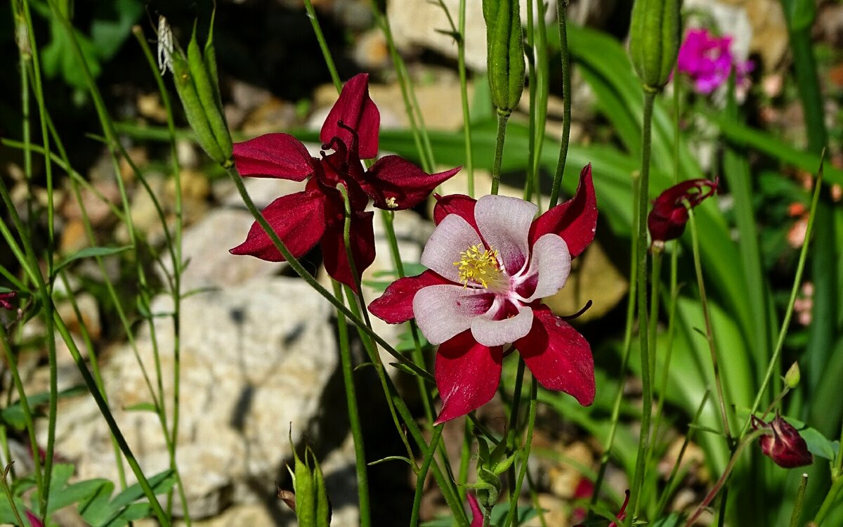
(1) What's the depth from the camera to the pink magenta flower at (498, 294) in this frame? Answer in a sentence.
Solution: The distance from the camera to the pink magenta flower at (498, 294) comes out to 10.8 inches.
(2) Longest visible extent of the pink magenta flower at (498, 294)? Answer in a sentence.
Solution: The maximum extent of the pink magenta flower at (498, 294) is roughly 2.2 inches.
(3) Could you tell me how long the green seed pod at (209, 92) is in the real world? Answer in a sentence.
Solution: The real-world length of the green seed pod at (209, 92) comes to approximately 0.9 inches.
